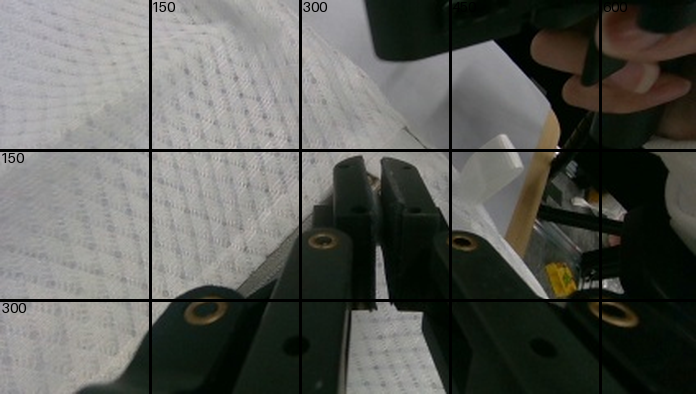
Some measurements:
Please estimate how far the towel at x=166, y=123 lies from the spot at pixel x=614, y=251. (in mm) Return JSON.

{"result_mm": 1678}

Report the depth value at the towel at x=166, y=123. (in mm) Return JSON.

{"result_mm": 128}

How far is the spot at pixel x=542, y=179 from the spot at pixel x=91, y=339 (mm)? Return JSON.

{"result_mm": 275}

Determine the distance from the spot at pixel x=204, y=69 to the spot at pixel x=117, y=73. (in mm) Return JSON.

{"result_mm": 30}

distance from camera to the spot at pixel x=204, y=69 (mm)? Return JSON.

{"result_mm": 139}

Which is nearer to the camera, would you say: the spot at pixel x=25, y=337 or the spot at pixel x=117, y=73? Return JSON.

{"result": "spot at pixel x=25, y=337"}

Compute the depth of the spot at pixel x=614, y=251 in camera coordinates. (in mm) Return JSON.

{"result_mm": 1372}

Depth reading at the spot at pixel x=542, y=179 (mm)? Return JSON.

{"result_mm": 262}

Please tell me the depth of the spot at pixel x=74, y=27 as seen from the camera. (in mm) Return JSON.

{"result_mm": 131}

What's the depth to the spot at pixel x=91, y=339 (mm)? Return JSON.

{"result_mm": 99}

